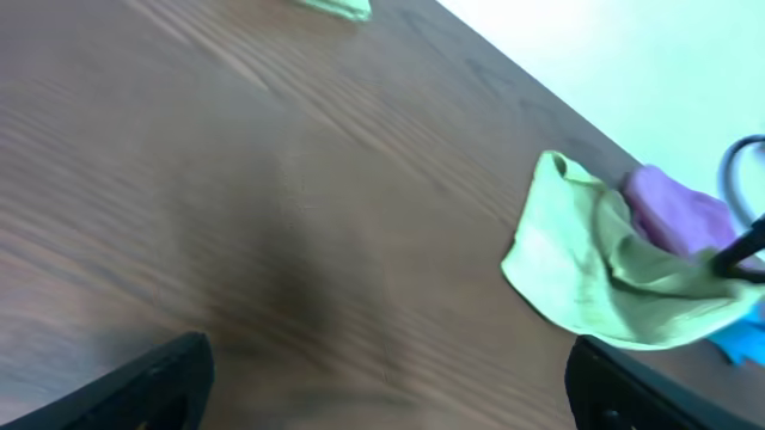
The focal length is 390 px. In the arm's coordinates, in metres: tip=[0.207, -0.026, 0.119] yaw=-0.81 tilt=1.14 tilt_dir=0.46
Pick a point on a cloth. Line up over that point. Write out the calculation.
Cloth: pixel (623, 293)
Where the gripper would land: (235, 412)
Gap right in the picture ≈ 0.365 m
Gap up in the picture ≈ 0.136 m
Picture right, in the arm's axes = (cos(yaw), sin(yaw)) = (cos(-0.81), sin(-0.81)) = (0.689, -0.724)
Picture up, in the arm's axes = (-sin(yaw), cos(yaw)) = (0.724, 0.689)
Move = gap right * picture right + gap up * picture up = 0.365 * (0.689, -0.724) + 0.136 * (0.724, 0.689) = (0.350, -0.171) m
Target = tip + move = (0.207, -0.026) + (0.350, -0.171) = (0.557, -0.197) m
Length of the move = sqrt(0.350^2 + (-0.171)^2) = 0.390 m
Lined up already (within 0.02 m)? 0.390 >= 0.02, so no
